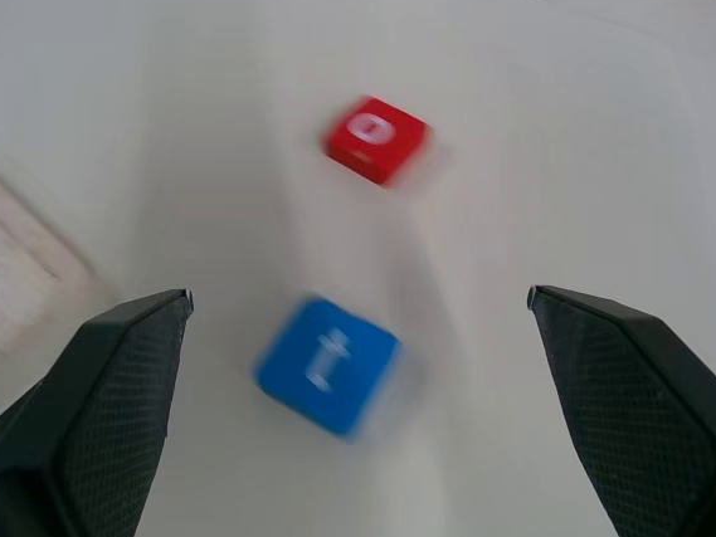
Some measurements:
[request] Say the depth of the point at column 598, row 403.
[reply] 79 mm
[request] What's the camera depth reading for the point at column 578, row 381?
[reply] 86 mm
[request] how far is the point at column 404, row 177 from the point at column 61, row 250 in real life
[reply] 120 mm
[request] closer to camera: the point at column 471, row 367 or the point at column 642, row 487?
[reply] The point at column 642, row 487
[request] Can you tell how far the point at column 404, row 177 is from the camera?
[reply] 181 mm
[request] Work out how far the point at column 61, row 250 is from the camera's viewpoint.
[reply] 159 mm
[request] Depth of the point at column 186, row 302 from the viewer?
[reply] 103 mm
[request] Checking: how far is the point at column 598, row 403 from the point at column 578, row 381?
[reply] 7 mm
